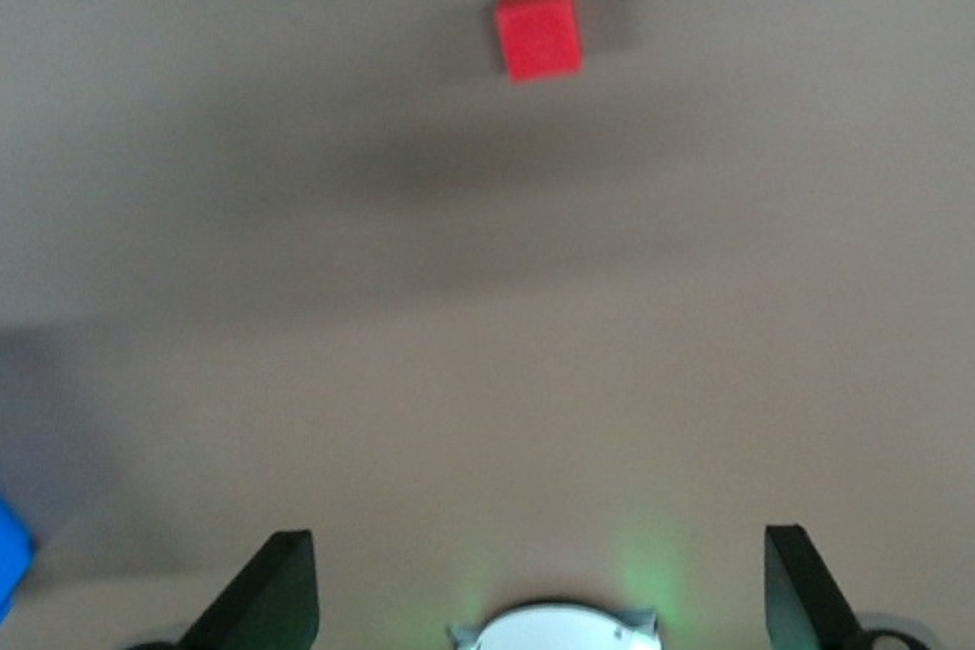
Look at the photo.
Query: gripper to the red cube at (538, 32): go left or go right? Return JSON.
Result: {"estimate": "left"}
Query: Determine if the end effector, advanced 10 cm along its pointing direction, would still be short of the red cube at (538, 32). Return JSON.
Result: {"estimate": true}
